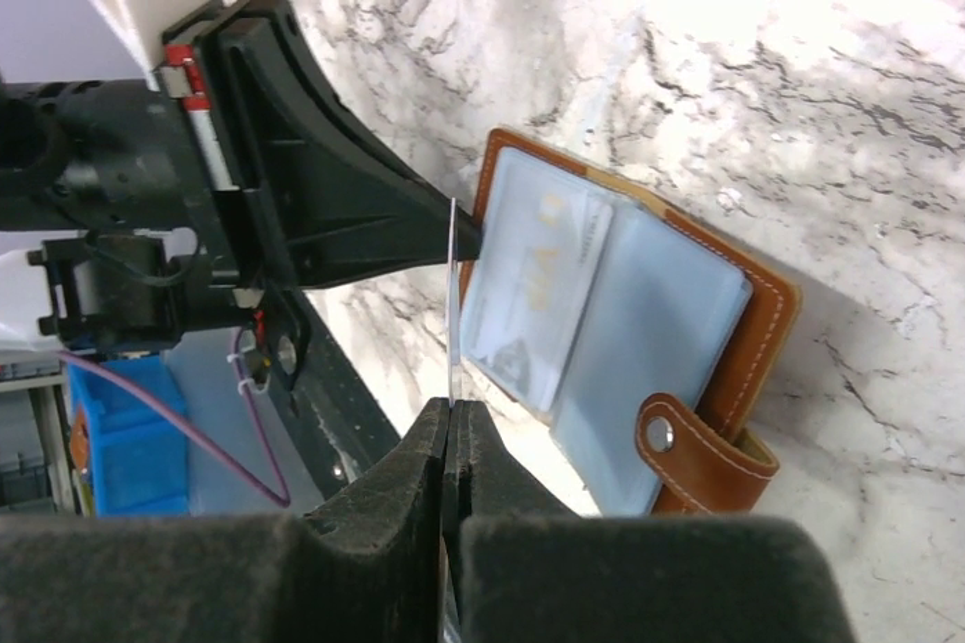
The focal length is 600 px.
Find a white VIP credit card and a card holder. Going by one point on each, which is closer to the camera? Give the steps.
White VIP credit card: at (550, 210), depth ≈ 22.2 cm
Card holder: at (714, 466), depth ≈ 15.0 cm
Compare the depths: 15.0 < 22.2
Closer: card holder
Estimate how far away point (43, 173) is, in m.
0.21
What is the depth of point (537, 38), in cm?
23.2
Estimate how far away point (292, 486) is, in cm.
51.2
